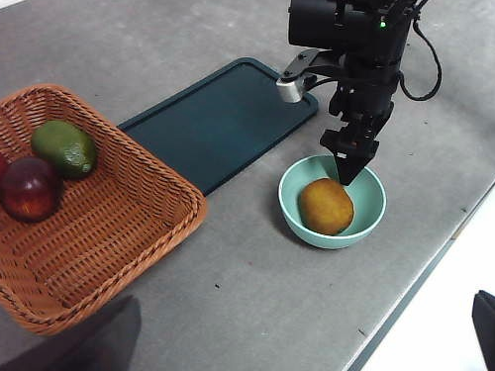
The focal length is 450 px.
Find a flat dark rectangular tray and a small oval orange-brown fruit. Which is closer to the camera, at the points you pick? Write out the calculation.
Flat dark rectangular tray: at (222, 118), depth ~ 62.8 cm
Small oval orange-brown fruit: at (326, 206), depth ~ 50.2 cm
Comparison: 50.2 < 62.8
Closer: small oval orange-brown fruit
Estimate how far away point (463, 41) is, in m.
0.81
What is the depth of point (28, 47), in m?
0.68
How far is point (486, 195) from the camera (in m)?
0.60
